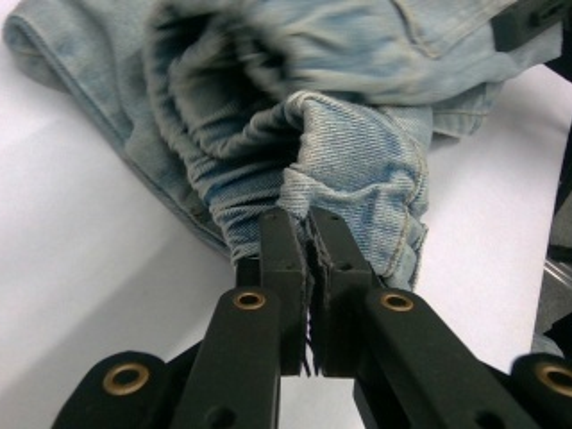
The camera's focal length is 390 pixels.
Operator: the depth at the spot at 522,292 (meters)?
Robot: Around 0.242 m.
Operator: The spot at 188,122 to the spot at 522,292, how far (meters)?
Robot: Close to 0.218 m.
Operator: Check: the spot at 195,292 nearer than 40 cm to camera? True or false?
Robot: true
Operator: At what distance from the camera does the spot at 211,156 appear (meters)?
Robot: That's 0.161 m.
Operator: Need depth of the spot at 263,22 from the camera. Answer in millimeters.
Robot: Around 142 mm.
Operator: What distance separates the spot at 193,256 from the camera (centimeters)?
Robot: About 17.6 cm.
